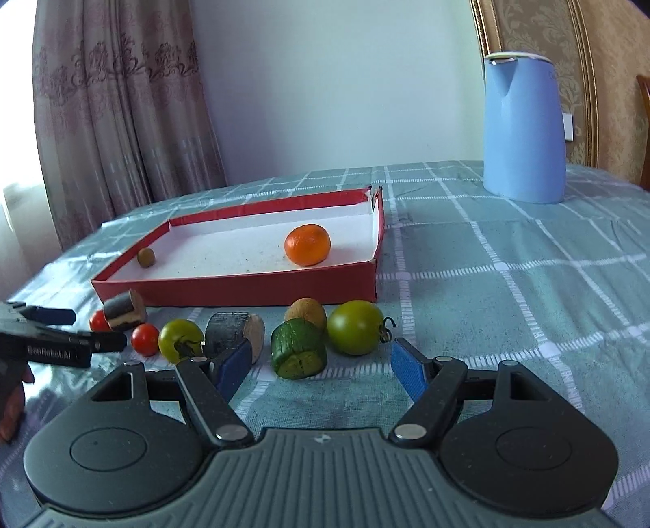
Question: In this photo, which way should my eyes move to go from the green chunk at 299,354 to the blue kettle at 524,158, left or right?
A) right B) left
Answer: A

Question: If the photo were cut along a vertical line running between the blue kettle at 524,158 and the tan fruit at 308,308, which piece would hold the tan fruit at 308,308, the left or right one?
A) left B) right
Answer: A

Question: If this scene were split into depth-ordered layers for compositing, would the layer for the green chunk at 299,354 sit below the layer for the blue kettle at 524,158?
A) no B) yes
Answer: A

